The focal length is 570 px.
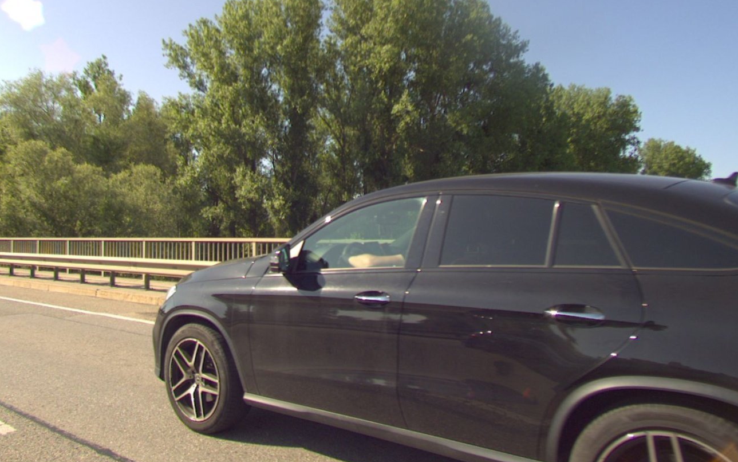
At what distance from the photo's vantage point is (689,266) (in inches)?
95.5

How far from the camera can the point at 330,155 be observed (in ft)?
258

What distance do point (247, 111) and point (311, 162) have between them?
12.0 meters

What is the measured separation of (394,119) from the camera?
5119 centimetres

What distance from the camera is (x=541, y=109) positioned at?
236 ft

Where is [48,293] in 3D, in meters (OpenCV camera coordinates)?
(-7.43, 1.43, 12.47)

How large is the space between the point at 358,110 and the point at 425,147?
8.01 m

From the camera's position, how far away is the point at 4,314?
9849 millimetres

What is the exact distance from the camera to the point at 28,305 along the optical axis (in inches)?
436

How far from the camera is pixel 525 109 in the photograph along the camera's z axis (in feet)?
186

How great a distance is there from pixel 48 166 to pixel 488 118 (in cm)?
4010

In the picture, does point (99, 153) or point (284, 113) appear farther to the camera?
point (284, 113)

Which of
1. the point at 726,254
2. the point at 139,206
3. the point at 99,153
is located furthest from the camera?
the point at 99,153

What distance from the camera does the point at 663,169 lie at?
8.76 ft

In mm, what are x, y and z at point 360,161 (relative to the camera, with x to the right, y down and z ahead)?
(-940, -6618, 56255)

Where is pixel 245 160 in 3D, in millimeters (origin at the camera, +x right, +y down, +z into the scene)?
(-14791, -8118, 66687)

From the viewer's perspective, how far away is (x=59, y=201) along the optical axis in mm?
24338

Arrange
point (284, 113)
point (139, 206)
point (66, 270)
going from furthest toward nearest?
1. point (284, 113)
2. point (139, 206)
3. point (66, 270)

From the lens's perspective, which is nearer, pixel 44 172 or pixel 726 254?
pixel 726 254

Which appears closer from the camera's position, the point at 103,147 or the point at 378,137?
the point at 103,147

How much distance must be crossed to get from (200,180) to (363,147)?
20255mm

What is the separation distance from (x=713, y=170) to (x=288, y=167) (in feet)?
197

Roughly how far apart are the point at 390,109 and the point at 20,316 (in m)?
45.2
